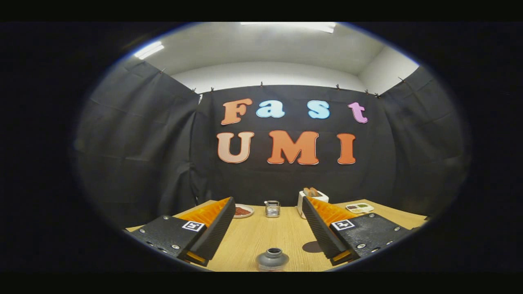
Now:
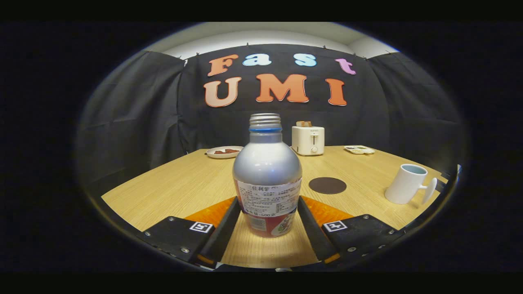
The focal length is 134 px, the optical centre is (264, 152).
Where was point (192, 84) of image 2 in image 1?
[205, 129]
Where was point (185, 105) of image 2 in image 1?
[198, 153]
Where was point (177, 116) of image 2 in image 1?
[189, 163]
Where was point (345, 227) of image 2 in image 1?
on the gripper
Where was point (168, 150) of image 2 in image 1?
[179, 194]
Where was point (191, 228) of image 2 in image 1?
on the gripper
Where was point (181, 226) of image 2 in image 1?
on the gripper
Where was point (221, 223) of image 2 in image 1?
on the gripper
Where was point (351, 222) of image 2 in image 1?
on the gripper
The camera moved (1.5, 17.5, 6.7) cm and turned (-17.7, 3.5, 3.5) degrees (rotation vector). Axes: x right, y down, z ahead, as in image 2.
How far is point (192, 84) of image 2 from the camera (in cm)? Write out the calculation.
In image 1: (205, 129)
Lens distortion: too large to triangulate
Depth ≈ 81.3 cm
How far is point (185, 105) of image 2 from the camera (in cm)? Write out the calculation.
In image 1: (198, 153)
Lens distortion: too large to triangulate
Depth ≈ 88.5 cm
